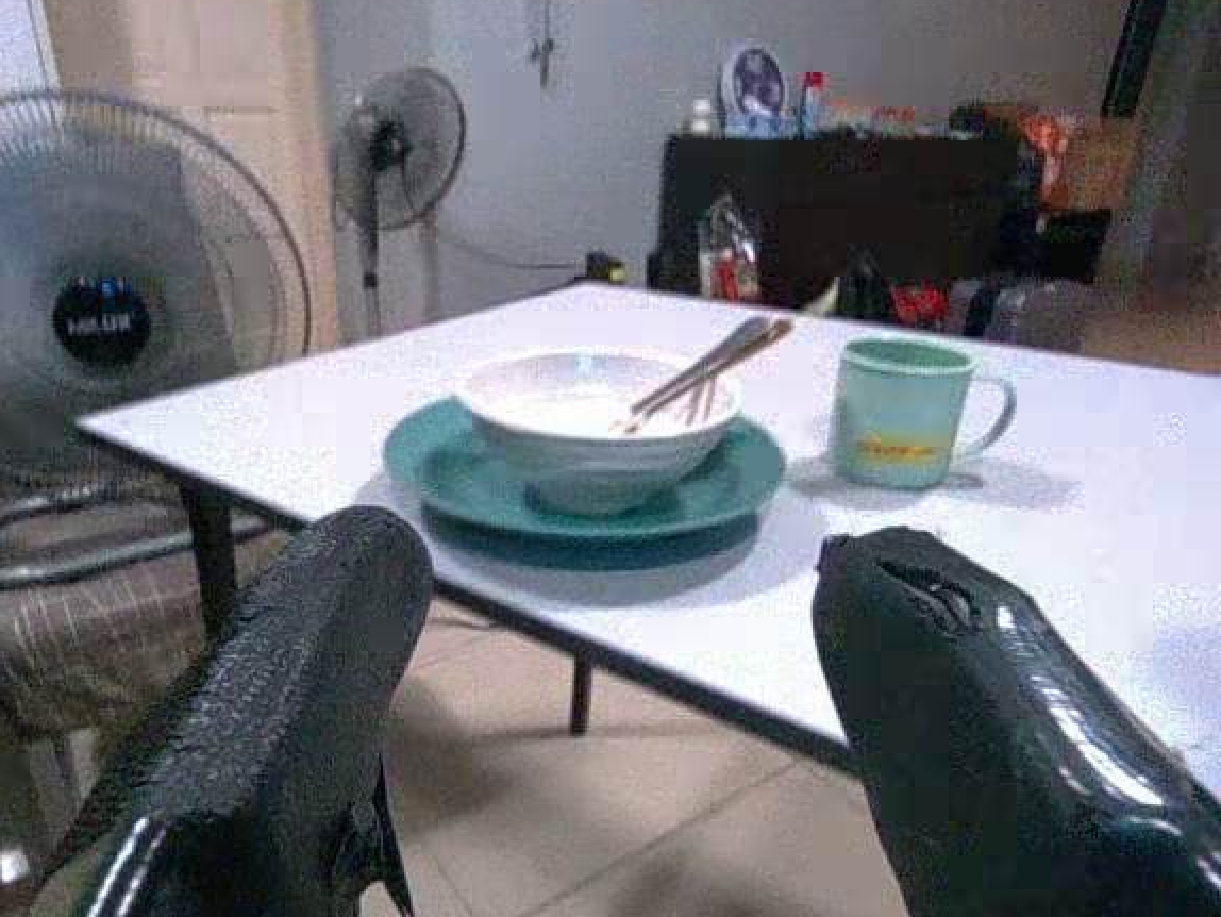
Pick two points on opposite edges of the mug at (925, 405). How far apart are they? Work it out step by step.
Real span ≈ 8.8 cm
Endpoints: (914, 488), (933, 346)
Apparent span = √((933 - 914)² + (488 - 346)²) = 143 px
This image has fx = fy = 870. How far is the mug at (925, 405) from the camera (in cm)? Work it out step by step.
Distance from the camera = focal length · real span / apparent span = 870 · 8.8 / 143 = 53.5 cm
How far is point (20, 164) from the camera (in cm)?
82.1
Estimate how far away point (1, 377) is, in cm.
84.6
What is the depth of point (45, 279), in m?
0.84
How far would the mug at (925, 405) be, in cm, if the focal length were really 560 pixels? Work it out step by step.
Distance from the camera = focal length · real span / apparent span = 560 · 8.8 / 143 = 34.5 cm
